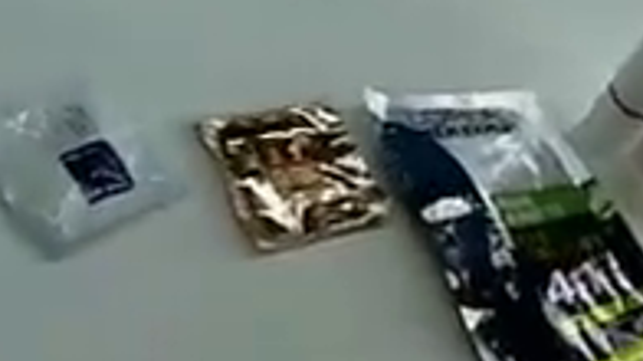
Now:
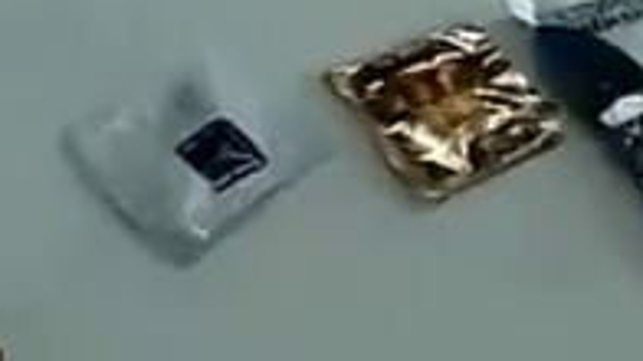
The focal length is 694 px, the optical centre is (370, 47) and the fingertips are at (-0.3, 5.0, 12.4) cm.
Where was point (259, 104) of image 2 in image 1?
[134, 136]
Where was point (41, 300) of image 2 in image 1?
out of view
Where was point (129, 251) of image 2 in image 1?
[4, 240]
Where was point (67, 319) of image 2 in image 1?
out of view
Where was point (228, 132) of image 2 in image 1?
[105, 154]
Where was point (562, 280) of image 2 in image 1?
[362, 340]
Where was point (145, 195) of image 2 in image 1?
[28, 193]
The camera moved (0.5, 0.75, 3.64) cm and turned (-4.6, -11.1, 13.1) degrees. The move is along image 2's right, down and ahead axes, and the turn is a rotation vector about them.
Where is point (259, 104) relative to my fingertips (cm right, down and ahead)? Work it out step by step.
Match in image 1: (134, 136)
Lens distortion: too large to triangulate
Depth by eye ≈ 22.7 cm
Right of the camera = (x - centre x) × depth / focal length = (259 - 370) × 22.7 / 694 = -3.6 cm
Down from the camera = (y - centre y) × depth / focal length = (104 - 47) × 22.7 / 694 = 1.9 cm
Offset = (right, down, depth) - fingertips = (-3.6, 1.9, 22.7) - (-0.3, 5.0, 12.4) = (-3.3, -3.1, 10.3) cm
Is that point where the fingertips would close? no
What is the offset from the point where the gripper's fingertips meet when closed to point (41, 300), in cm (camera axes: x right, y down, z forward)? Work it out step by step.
Match in image 1: out of view, so can't triangulate
Depth by eye ≈ 16.5 cm
Right of the camera ≈ -9.0 cm
Down from the camera ≈ 6.9 cm
Offset = (right, down, depth) - fingertips = (-9.0, 6.9, 16.5) - (-0.3, 5.0, 12.4) = (-8.7, 1.9, 4.1) cm
Is that point where the fingertips would close? no
